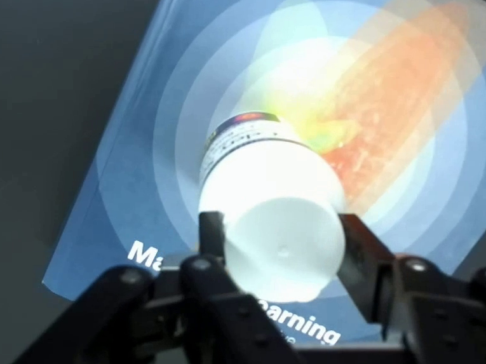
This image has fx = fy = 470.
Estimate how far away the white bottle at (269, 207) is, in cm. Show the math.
Actual size ≈ 5.4 cm
Edges: (198, 207), (344, 207)
Size in pixels = 344 - 198 = 146 px
Depth = focal length * actual size / size in pixels = 470 * 5.4 / 146 = 17.4 cm
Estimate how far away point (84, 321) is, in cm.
9.9
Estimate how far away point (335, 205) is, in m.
0.163
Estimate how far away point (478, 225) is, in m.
0.252
